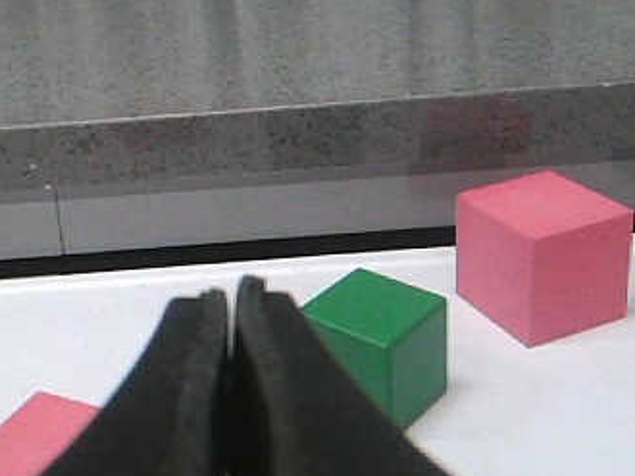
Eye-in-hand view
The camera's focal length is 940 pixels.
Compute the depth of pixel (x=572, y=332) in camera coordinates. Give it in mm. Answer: 486 millimeters.
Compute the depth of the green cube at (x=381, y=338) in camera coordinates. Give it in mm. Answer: 400 millimeters.
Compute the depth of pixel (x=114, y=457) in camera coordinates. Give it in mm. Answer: 81 millimeters.
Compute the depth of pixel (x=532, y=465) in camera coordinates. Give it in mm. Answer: 405 millimeters.
